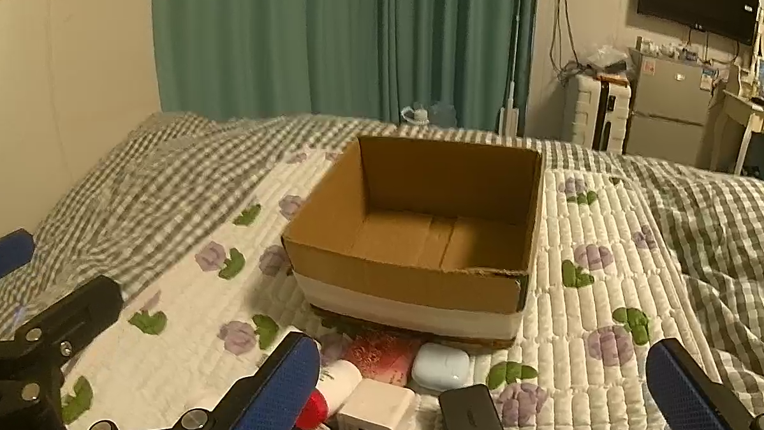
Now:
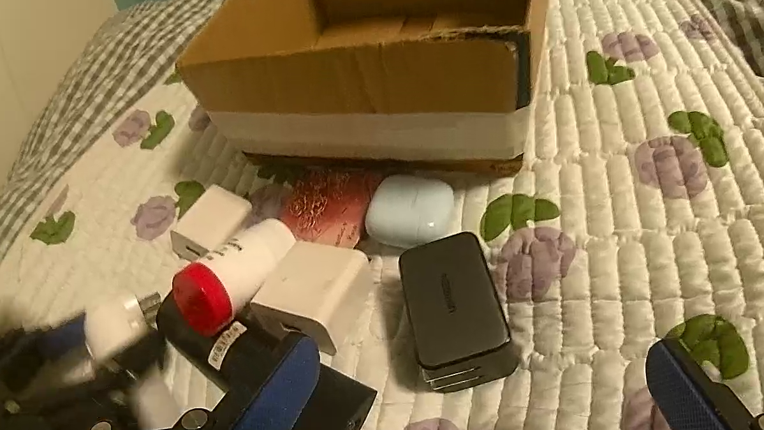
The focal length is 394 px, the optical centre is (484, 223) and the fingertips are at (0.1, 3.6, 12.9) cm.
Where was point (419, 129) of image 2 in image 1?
[451, 318]
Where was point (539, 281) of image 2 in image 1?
[522, 415]
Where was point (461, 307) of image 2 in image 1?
[479, 425]
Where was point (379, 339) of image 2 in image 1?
out of view
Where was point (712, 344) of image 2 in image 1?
out of view
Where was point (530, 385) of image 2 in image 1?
out of view
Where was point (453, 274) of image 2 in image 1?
[473, 407]
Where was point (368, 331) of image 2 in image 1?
out of view
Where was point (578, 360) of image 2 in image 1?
out of view
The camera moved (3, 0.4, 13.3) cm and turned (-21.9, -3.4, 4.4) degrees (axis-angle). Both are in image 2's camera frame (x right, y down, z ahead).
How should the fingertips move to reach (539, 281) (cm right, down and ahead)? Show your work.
Match in image 1: (522, 415)
Lens distortion: too large to triangulate
Depth ≈ 19.6 cm
Right of the camera = (x − centre x) × depth ÷ focal length = (539 − 484) × 19.6 ÷ 394 = 2.7 cm
Down from the camera = (y − centre y) × depth ÷ focal length = (281 − 223) × 19.6 ÷ 394 = 2.9 cm
Offset = (right, down, depth) − fingertips = (2.7, 2.9, 19.6) − (0.1, 3.6, 12.9) = (2.6, -0.7, 6.7) cm
Would closing now pinch that exact spot? no
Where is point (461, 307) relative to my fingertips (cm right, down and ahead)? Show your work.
Match in image 1: (479, 425)
Lens distortion: large, but it has little effect on this depth
Corrected for the turn = (479, 425) rotated by (21.9, 3.4, -4.4) degrees = (510, 258)
Shift in x = 510 − 461 = 49 px
Pixels from centre = 510 − 484 = 26 px
Depth = (focal length × move right − pixels from centre × move ahead) ÷ shift = (394 × 3 − 26 × 13.3) ÷ 49 = (1182 − 345.8) ÷ 49 = 836.2 ÷ 49 = 17.1 cm
Right of the camera = (x − centre x) × depth ÷ focal length = (461 − 484) × 17.1 ÷ 394 = -1.0 cm
Down from the camera = (y − centre y) × depth ÷ focal length = (307 − 223) × 17.1 ÷ 394 = 3.6 cm
Offset = (right, down, depth) − fingertips = (-1.0, 3.6, 17.1) − (0.1, 3.6, 12.9) = (-1.1, 0.0, 4.2) cm
Would closing now pinch that exact spot? no
